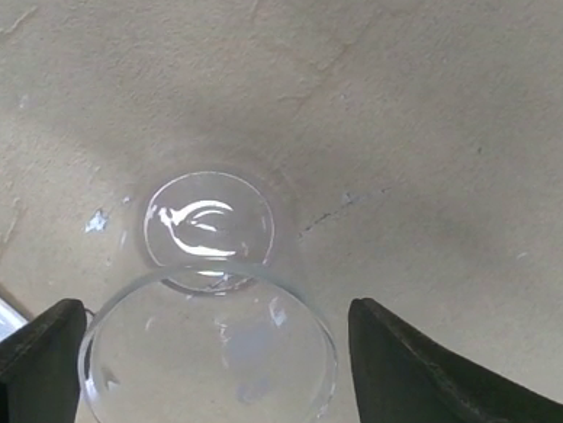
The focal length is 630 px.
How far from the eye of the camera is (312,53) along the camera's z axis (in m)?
0.181

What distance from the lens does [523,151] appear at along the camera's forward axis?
200mm

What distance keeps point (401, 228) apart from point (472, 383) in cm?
11.4

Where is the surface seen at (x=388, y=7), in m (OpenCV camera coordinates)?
(0.028, -0.055, 0.178)

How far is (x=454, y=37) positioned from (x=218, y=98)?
0.224ft

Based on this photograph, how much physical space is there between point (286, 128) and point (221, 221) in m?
0.036

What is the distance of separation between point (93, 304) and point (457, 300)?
12.4 cm

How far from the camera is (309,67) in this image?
0.182 m

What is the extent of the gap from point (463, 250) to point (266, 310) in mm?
67

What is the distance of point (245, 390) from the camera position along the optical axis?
0.225 metres

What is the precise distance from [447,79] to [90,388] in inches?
6.10

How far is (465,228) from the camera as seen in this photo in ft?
0.685

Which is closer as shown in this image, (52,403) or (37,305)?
(52,403)

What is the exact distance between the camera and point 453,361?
10.4 centimetres

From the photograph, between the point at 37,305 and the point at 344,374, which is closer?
the point at 37,305

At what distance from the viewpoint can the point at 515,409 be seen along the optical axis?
84 mm

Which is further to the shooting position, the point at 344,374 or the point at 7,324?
the point at 344,374

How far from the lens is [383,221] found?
0.672ft

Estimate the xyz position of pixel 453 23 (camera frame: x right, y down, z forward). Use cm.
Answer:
(4.7, -5.1, 18.2)

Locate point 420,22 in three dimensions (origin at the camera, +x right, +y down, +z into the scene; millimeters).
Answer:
(38, -52, 180)

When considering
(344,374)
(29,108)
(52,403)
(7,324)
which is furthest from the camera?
(344,374)

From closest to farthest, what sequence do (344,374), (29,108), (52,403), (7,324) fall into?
1. (52,403)
2. (29,108)
3. (7,324)
4. (344,374)

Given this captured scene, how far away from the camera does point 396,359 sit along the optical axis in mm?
110
